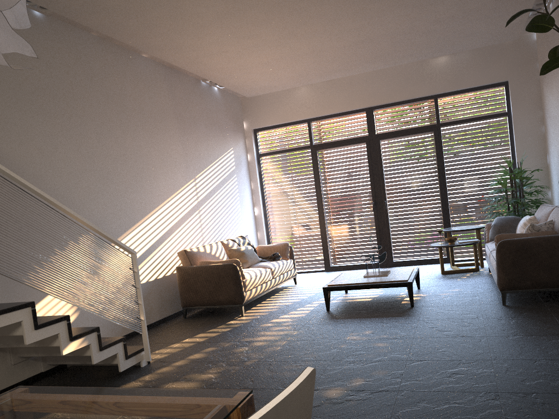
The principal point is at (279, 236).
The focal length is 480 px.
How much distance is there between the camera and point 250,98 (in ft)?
30.6

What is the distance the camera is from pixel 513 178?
726cm

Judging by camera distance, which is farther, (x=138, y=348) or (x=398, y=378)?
(x=138, y=348)

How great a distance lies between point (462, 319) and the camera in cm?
469

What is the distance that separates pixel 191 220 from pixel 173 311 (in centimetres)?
142

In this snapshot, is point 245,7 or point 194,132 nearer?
point 245,7

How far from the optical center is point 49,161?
15.7 feet

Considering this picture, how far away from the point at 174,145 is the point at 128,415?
19.5 feet

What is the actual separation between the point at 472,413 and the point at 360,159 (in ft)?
21.8

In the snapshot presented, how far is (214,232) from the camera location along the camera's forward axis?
786cm

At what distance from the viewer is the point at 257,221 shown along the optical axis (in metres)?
9.51

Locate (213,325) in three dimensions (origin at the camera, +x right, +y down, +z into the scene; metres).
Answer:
(-0.79, 1.07, 5.79)

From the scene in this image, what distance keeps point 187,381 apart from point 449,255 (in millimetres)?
5937

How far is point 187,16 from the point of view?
16.7ft

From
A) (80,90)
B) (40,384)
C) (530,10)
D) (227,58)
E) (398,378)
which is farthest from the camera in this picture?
(227,58)

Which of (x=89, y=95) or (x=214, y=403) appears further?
(x=89, y=95)

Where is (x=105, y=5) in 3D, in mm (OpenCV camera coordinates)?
(-1668, -2209, 4622)

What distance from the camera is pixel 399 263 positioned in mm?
8743

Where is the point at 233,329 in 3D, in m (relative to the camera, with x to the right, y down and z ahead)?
(-0.52, 1.06, 5.47)

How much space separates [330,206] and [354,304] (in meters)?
3.45

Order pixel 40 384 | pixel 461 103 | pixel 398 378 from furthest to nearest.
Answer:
pixel 461 103 → pixel 40 384 → pixel 398 378

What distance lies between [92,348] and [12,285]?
1054mm

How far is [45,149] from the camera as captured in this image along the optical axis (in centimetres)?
475
